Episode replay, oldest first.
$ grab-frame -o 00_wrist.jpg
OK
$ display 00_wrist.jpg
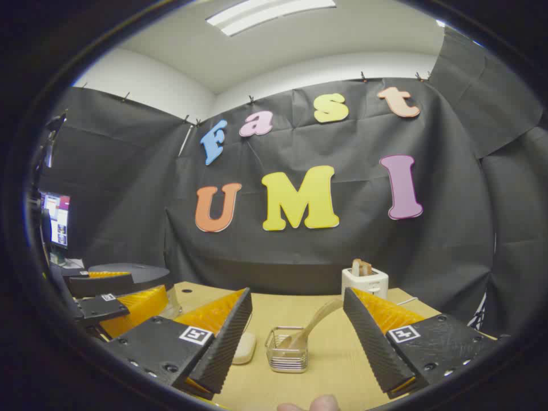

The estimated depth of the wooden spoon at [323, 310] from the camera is 252 mm.
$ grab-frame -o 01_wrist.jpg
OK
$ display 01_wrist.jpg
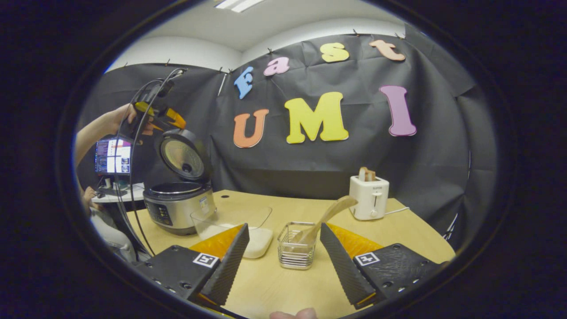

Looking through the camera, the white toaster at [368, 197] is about 441 mm away.
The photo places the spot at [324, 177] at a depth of 729 mm.
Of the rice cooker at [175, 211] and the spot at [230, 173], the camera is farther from the spot at [230, 173].
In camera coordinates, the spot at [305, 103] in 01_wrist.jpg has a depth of 752 mm.
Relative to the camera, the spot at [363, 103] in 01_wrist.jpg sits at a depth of 574 mm.
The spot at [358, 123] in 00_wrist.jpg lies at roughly 781 mm from the camera.
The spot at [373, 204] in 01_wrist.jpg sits 436 mm from the camera.
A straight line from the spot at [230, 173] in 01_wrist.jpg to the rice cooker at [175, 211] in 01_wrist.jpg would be 800 mm long.
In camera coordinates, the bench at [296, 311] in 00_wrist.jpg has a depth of 569 mm.
